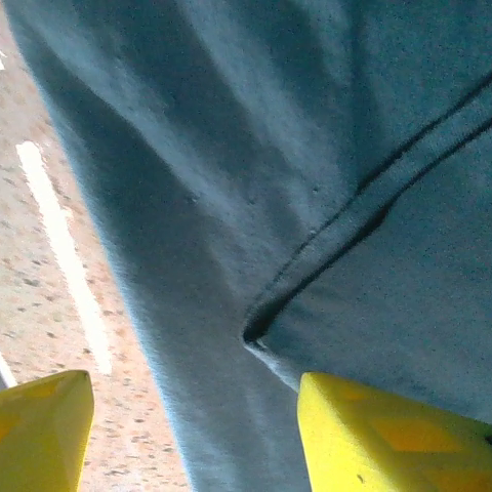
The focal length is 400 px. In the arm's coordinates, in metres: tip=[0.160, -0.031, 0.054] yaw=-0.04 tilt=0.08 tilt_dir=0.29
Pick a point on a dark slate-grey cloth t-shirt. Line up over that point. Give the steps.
Dark slate-grey cloth t-shirt: pixel (295, 166)
Spot straight below the gripper: (185, 289)
Offset right in the picture ≈ 0.033 m
Offset up in the picture ≈ 0.041 m
Picture right, in the arm's axes = (cos(yaw), sin(yaw)) = (cos(-0.04), sin(-0.04)) = (0.999, -0.040)
Picture up, in the arm's axes = (-sin(yaw), cos(yaw)) = (0.040, 0.999)
Move = offset right × picture right + offset up × picture up = 0.033 × (0.999, -0.040) + 0.041 × (0.040, 0.999) = (0.035, 0.040) m
Target = tip + move = (0.160, -0.031) + (0.035, 0.040) = (0.195, 0.009) m
Distance to move = √(0.035² + 0.040²) = 0.053 m
Lined up before the move (within 0.02 m)? 0.053 ≥ 0.02, so no
